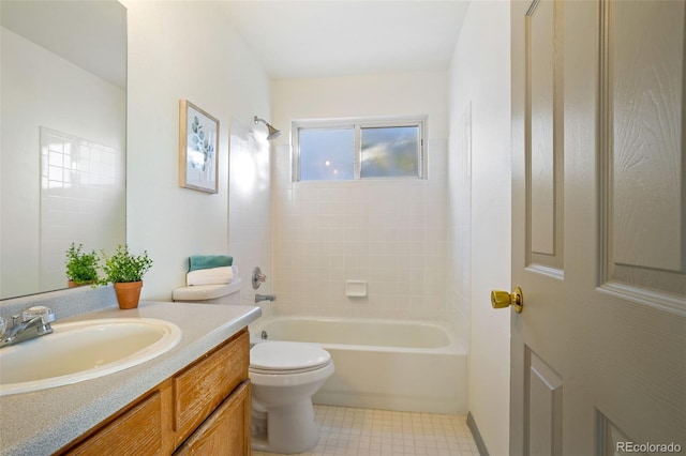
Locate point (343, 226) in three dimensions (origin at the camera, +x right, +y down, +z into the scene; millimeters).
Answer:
(5, -14, 2732)

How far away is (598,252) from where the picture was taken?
500 millimetres

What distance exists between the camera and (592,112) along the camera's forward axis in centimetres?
51

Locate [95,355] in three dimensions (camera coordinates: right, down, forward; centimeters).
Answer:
(-67, 35, 84)

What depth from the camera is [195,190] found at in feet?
5.44

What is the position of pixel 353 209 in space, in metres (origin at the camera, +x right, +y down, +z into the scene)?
(0.09, -0.17, 2.72)

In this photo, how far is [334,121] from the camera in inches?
111

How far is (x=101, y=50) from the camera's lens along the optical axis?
3.67 ft

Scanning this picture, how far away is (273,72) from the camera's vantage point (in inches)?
104

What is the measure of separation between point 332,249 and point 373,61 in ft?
5.22

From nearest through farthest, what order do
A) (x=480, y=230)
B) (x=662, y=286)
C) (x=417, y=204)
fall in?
(x=662, y=286)
(x=480, y=230)
(x=417, y=204)

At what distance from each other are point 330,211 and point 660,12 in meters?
2.42

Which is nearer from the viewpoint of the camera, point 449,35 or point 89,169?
point 89,169

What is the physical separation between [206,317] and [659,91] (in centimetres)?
110

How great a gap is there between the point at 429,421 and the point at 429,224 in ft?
4.73

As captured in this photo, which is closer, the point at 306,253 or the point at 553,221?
the point at 553,221

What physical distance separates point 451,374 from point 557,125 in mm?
1752

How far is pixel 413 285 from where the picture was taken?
8.64ft

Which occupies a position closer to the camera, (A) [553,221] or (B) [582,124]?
(B) [582,124]

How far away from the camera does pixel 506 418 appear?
4.05 ft

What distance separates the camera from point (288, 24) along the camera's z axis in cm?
204

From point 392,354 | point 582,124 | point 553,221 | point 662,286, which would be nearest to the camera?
point 662,286

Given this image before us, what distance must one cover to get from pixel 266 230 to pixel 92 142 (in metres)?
1.64
